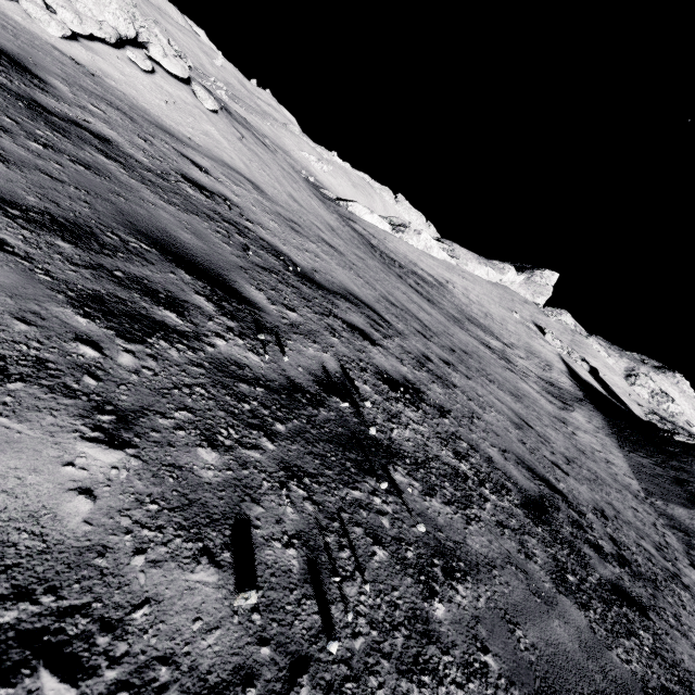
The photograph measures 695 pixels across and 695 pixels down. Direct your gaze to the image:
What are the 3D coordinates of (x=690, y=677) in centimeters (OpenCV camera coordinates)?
(292, 281, 296)

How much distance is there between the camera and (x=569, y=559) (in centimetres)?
339

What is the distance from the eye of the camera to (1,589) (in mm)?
751

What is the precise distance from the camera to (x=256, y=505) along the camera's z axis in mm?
1349

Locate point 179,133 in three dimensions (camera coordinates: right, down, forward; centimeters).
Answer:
(-341, -435, 705)

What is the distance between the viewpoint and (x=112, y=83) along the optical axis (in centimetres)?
666

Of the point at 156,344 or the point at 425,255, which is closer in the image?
the point at 156,344

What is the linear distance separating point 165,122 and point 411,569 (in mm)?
8721

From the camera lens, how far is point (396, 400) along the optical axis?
3.65 metres

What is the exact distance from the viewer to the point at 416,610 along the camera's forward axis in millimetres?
1457

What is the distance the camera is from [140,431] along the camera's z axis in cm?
127

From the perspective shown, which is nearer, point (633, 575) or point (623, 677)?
point (623, 677)

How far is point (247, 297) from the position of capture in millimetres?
3041

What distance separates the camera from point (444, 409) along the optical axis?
4.64 m

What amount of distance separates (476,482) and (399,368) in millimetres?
1731

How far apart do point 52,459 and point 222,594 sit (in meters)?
0.63

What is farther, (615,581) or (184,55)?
(184,55)

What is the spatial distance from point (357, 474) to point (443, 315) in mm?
15175

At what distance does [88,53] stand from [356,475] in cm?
955

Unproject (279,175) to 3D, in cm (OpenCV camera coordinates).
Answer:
(-210, -533, 1076)

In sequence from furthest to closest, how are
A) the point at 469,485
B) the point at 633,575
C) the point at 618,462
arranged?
1. the point at 618,462
2. the point at 633,575
3. the point at 469,485

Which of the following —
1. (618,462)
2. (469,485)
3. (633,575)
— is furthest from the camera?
(618,462)

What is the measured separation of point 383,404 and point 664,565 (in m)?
8.02
